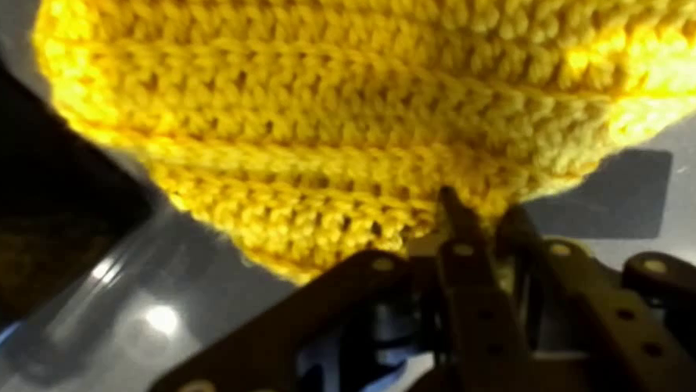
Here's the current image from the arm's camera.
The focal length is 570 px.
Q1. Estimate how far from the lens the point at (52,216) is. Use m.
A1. 0.173 metres.

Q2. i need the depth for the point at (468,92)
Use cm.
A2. 13.5 centimetres.

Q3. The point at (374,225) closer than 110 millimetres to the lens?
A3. No.

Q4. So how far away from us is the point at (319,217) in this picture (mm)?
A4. 154 millimetres.

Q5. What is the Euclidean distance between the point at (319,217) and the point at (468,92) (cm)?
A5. 5.1 centimetres.

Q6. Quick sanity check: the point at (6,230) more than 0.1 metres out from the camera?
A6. Yes.

